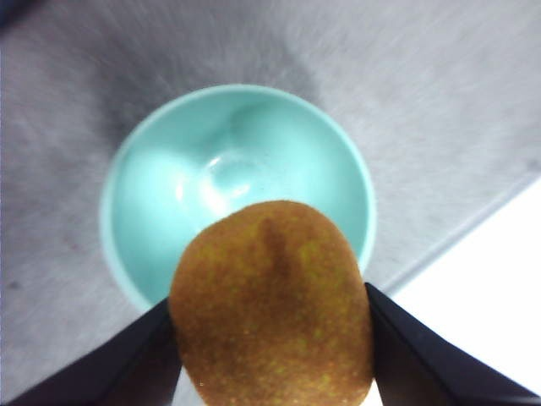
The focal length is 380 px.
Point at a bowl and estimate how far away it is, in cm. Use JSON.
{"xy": [224, 148], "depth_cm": 21.1}
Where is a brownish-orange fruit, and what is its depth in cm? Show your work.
Pixel: (269, 309)
Opposite edges: (169, 303), (368, 303)
Apparent size = 368 - 169 = 199 px
Physical size: about 5.1 cm
Distance from the camera = focal length * physical size / apparent size = 380 * 5.1 / 199 = 9.7 cm
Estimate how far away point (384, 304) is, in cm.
10.5
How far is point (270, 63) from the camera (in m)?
0.210
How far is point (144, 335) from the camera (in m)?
0.091
